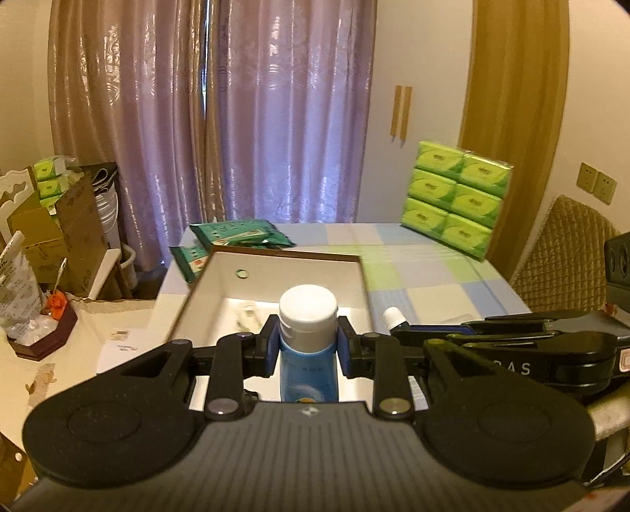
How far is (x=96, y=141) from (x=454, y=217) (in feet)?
5.37

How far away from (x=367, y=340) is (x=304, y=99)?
4.452 feet

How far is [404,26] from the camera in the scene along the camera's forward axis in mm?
822

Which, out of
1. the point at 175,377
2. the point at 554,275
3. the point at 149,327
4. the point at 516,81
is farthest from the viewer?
the point at 554,275

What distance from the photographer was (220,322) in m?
0.47

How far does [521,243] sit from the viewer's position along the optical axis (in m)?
0.97

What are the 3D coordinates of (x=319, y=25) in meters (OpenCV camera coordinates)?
(0.036, -0.997, 1.013)

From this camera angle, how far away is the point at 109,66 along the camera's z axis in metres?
0.96

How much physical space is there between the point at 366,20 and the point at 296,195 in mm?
987

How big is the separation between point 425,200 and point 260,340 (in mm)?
732

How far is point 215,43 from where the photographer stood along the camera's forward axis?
0.98m

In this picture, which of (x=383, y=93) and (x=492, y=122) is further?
(x=383, y=93)

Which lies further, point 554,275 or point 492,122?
point 554,275

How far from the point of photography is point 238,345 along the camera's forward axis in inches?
3.70

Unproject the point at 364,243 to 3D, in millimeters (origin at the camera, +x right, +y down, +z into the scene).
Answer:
(136, -20, 740)

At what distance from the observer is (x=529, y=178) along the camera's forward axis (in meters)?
0.82

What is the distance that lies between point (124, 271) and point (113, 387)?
1.62 m

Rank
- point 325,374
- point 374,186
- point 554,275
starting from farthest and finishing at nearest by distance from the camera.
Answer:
point 374,186 > point 554,275 > point 325,374

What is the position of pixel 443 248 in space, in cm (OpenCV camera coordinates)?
(35.6, -0.9, 73.6)

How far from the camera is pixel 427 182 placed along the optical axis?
72.4cm

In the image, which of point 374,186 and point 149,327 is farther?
point 374,186

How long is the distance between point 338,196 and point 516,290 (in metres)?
1.03

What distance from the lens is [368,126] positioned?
1329 millimetres
